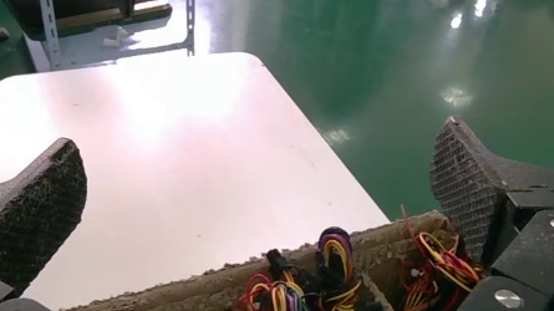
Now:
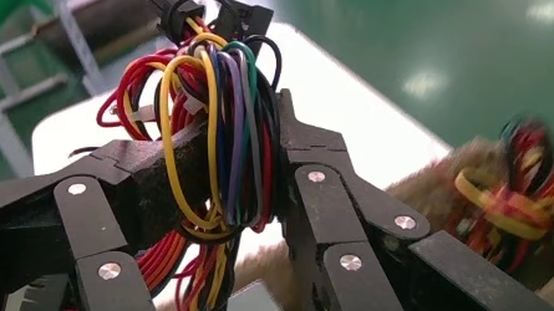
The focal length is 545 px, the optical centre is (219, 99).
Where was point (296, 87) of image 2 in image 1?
[256, 114]
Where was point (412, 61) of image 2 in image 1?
[339, 113]
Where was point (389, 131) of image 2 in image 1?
[330, 175]
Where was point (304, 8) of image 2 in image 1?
[260, 35]
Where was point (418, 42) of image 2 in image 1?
[348, 96]
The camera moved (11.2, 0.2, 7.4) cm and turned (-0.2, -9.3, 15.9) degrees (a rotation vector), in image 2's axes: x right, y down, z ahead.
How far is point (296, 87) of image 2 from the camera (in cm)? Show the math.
Match in image 1: (256, 114)
Lens distortion: small
Without the rotation = (256, 114) rotated by (0.2, 9.3, -15.9) degrees = (348, 89)
Shift in x = 348 - 296 = 52 px
Pixels from centre = 348 - 219 = 129 px
Depth = (focal length × move right - pixels from centre × move ahead) / shift = (545 × 11.2 - 129 × 7.4) / 52 = (6104 - 954.6) / 52 = 5149.4 / 52 = 99.0 cm
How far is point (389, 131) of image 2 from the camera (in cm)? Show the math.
Match in image 1: (330, 175)
Lens distortion: small
Without the rotation = (330, 175) rotated by (0.2, 9.3, -15.9) degrees = (443, 129)
Shift in x = 443 - 389 = 54 px
Pixels from centre = 443 - 219 = 224 px
Depth = (focal length × move right - pixels from centre × move ahead) / shift = (545 × 11.2 - 224 × 7.4) / 54 = (6104 - 1657.6) / 54 = 4446.4 / 54 = 82.3 cm
